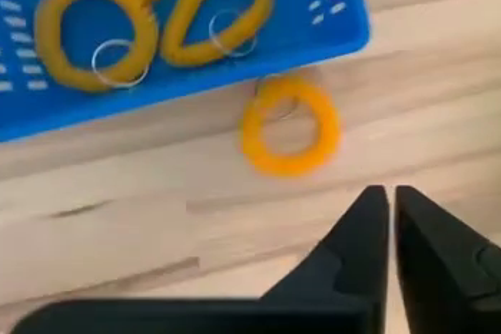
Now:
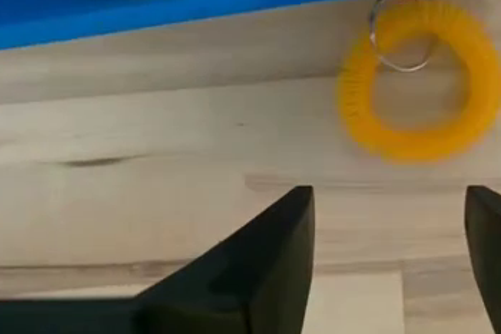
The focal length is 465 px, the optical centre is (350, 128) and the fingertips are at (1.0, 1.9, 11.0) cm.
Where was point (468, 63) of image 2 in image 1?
[317, 111]
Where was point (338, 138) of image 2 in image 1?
[243, 168]
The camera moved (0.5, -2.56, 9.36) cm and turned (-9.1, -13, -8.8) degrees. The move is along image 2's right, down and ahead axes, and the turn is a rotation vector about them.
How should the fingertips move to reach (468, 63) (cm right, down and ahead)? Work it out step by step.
Same point in image 1: (317, 111)
Lens distortion: small
Without the rotation = (317, 111) rotated by (9.1, 13, 8.8) degrees = (432, 39)
Disparity in x = 432 − 468 = -36 px
Pixels from centre = 432 − 350 = 82 px
Depth = (focal length × move right − pixels from centre × move ahead) ÷ disparity = (465 × 0.5 − 82 × 9.36) ÷ (-36) = (232.5 − 767.52) ÷ (-36) = -535.02 ÷ (-36) = 14.9 cm
Right of the camera = (x − centre x) × depth ÷ focal length = (468 − 350) × 14.9 ÷ 465 = 3.8 cm
Down from the camera = (y − centre y) × depth ÷ focal length = (63 − 128) × 14.9 ÷ 465 = -2.1 cm
Offset = (right, down, depth) − fingertips = (3.8, -2.1, 14.9) − (1.0, 1.9, 11.0) = (2.8, -4.0, 3.9) cm
Between the fingers? no
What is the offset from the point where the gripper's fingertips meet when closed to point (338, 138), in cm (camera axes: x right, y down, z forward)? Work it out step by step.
Same point in image 1: (243, 168)
Lens distortion: small
Without the rotation = (243, 168) rotated by (9.1, 13, 8.8) degrees = (351, 85)
Disparity in y = 85 − 138 = -53 px
Pixels from centre = 85 − 128 = -43 px
Depth = (focal length × move down − pixels from centre × move ahead) ÷ disparity = (465 × (-2.56) − (-43) × 9.36) ÷ (-53) = (-1190.4 − (-402.48)) ÷ (-53) = -787.92 ÷ (-53) = 14.9 cm
Right of the camera = (x − centre x) × depth ÷ focal length = (338 − 350) × 14.9 ÷ 465 = -0.4 cm
Down from the camera = (y − centre y) × depth ÷ focal length = (138 − 128) × 14.9 ÷ 465 = 0.3 cm
Offset = (right, down, depth) − fingertips = (-0.4, 0.3, 14.9) − (1.0, 1.9, 11.0) = (-1.4, -1.6, 3.9) cm
Between the fingers? no
